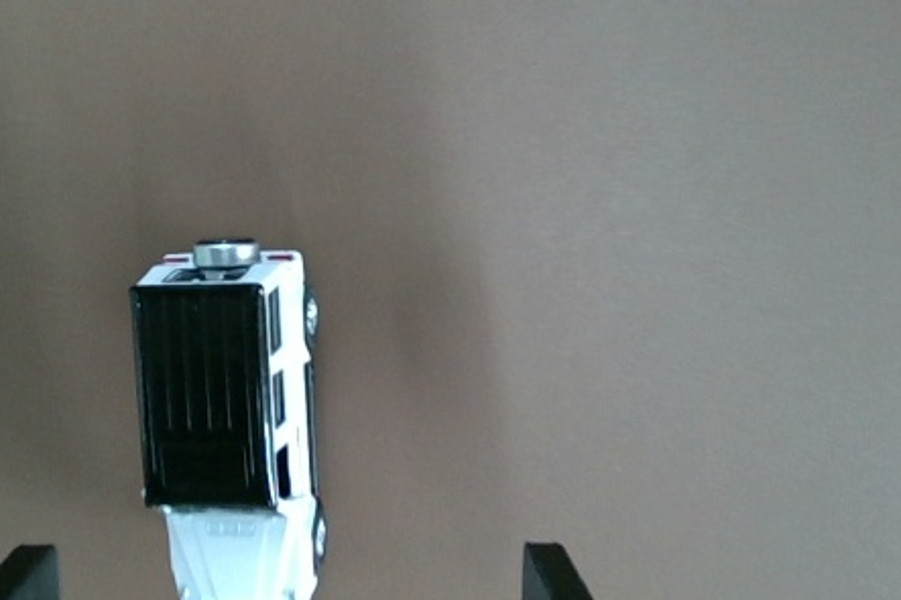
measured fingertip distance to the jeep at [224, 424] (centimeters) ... 8.0
